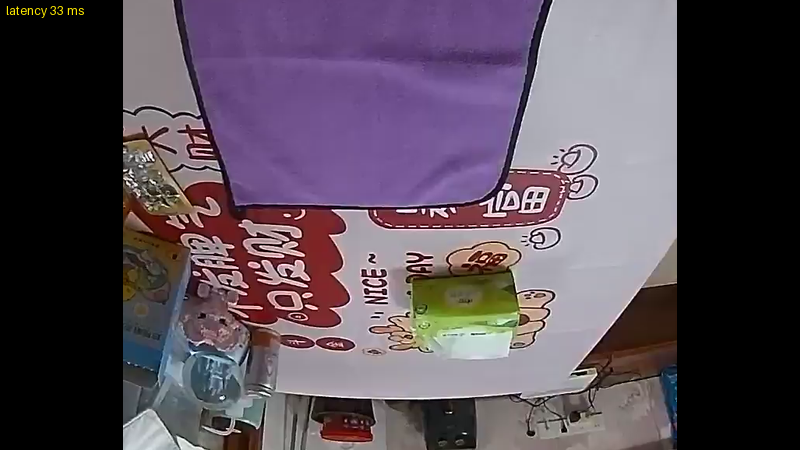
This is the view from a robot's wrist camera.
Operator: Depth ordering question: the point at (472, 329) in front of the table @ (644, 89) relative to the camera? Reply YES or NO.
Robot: NO
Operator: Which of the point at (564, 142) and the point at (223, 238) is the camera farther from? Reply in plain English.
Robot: The point at (223, 238) lies farther out.
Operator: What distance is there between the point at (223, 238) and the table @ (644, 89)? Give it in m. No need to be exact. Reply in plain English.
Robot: That's roughly 0.50 m.
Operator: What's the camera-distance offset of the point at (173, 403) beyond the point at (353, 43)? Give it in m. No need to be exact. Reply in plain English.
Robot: Roughly 0.36 m farther from the camera.
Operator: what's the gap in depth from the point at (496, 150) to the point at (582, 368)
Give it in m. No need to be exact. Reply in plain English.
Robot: The point at (582, 368) is 1.55 m farther back.
